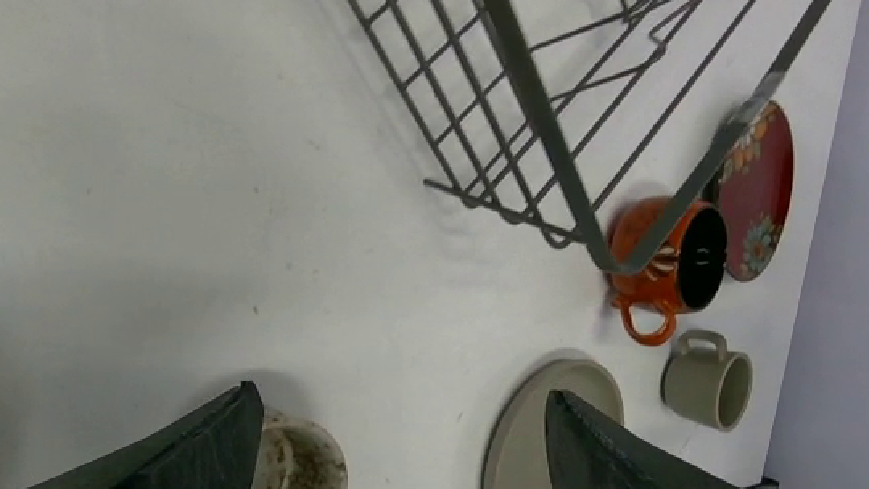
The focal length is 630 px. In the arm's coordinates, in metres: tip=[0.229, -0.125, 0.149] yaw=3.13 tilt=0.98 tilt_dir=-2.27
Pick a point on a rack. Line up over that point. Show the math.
Rack: at (509, 61)
Where the gripper would land: (172, 318)
Offset right in the image: about 0.069 m
Offset up in the image: about 0.090 m
Image right, in the arm's axes = (cos(yaw), sin(yaw)) = (cos(3.13), sin(3.13)) = (-1.000, 0.012)
Image up, in the arm's axes = (-sin(yaw), cos(yaw)) = (-0.012, -1.000)
Move = offset right * image right + offset up * image up = 0.069 * (-1.000, 0.012) + 0.090 * (-0.012, -1.000) = (-0.070, -0.089) m
Target = tip + move = (0.229, -0.125) + (-0.070, -0.089) = (0.159, -0.214) m
Distance to move = sqrt((-0.070)^2 + (-0.089)^2) = 0.113 m
Lined up to begin with (within 0.02 m)? 0.113 >= 0.02, so no
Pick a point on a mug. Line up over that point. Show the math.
Mug: at (679, 280)
Where the gripper would land: (172, 318)
Offset right in the image: about 0.327 m
Offset up in the image: about -0.004 m
Image right, in the arm's axes = (cos(yaw), sin(yaw)) = (cos(3.13), sin(3.13)) = (-1.000, 0.012)
Image up, in the arm's axes = (-sin(yaw), cos(yaw)) = (-0.012, -1.000)
Move = offset right * image right + offset up * image up = 0.327 * (-1.000, 0.012) + (-0.004) * (-0.012, -1.000) = (-0.327, 0.008) m
Target = tip + move = (0.229, -0.125) + (-0.327, 0.008) = (-0.098, -0.117) m
Distance to move = sqrt((-0.327)^2 + 0.008^2) = 0.327 m
Lined up to begin with (within 0.02 m)? 0.327 >= 0.02, so no
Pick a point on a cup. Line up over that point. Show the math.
Cup: at (705, 388)
Where the gripper would land: (172, 318)
Offset right in the image: about 0.401 m
Offset up in the image: about -0.097 m
Image right, in the arm's axes = (cos(yaw), sin(yaw)) = (cos(3.13), sin(3.13)) = (-1.000, 0.012)
Image up, in the arm's axes = (-sin(yaw), cos(yaw)) = (-0.012, -1.000)
Move = offset right * image right + offset up * image up = 0.401 * (-1.000, 0.012) + (-0.097) * (-0.012, -1.000) = (-0.400, 0.102) m
Target = tip + move = (0.229, -0.125) + (-0.400, 0.102) = (-0.171, -0.023) m
Distance to move = sqrt((-0.400)^2 + 0.102^2) = 0.413 m
Lined up to begin with (within 0.02 m)? 0.413 >= 0.02, so no
